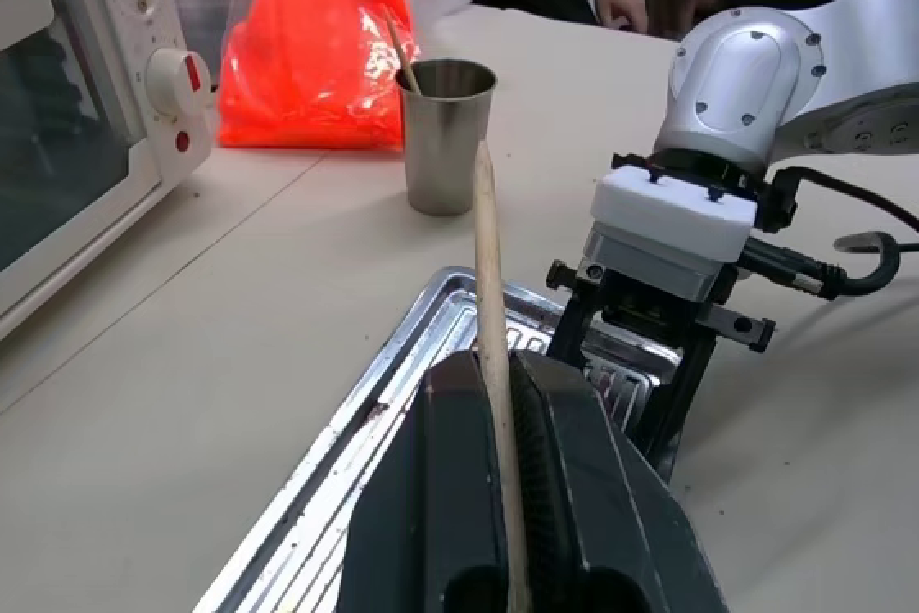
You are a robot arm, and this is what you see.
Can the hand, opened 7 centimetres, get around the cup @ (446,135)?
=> yes
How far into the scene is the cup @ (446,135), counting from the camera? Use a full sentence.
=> Relative to the camera, the cup @ (446,135) sits at a depth of 40.0 centimetres.
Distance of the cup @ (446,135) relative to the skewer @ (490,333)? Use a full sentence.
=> The cup @ (446,135) lies at a distance from the skewer @ (490,333) of about 32.7 centimetres.
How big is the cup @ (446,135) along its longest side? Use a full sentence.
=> Measured along its longest side, the cup @ (446,135) is about 10.6 centimetres.
